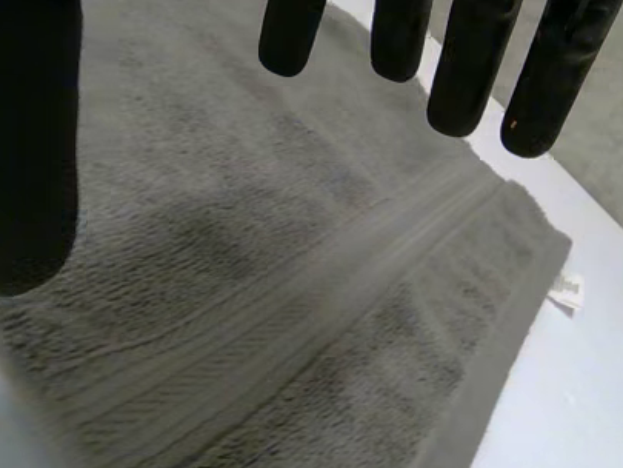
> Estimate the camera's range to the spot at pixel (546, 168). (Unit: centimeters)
Depth: 61.3 centimeters.
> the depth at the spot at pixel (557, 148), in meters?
Roughly 0.642 meters from the viewpoint.
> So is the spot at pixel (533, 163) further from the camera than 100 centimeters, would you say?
No
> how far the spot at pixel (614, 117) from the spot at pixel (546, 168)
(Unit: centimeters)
Roughly 8.3 centimeters.
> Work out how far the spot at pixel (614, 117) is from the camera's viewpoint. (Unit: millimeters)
About 607 millimeters from the camera.
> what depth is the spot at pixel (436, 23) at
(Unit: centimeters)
I'd estimate 68.1 centimeters.
